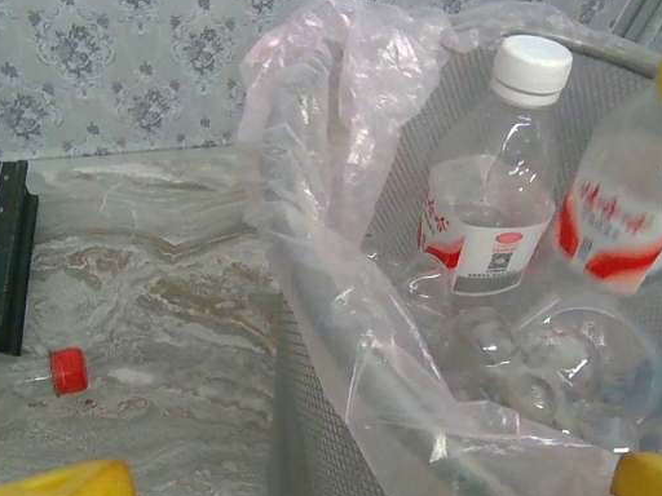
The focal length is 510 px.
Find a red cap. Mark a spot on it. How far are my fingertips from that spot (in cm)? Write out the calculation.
Where the fingertips would meet: at (369, 486), depth: about 9.3 cm
Red cap: at (69, 372), depth: about 33.7 cm
Ahead = object depth - fingertip depth = 33.7 - 9.3 = 24.4 cm
Right of the fingertips: about -19.7 cm
Down from the fingertips: about 1.7 cm
Total distance = sqrt(ahead^2 + right^2 + down^2) = sqrt(24.4^2 + (-19.7)^2 + 1.7^2) = 31.4 cm
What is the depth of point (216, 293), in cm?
44.7
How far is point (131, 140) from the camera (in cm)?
55.0
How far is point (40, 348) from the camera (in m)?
0.379
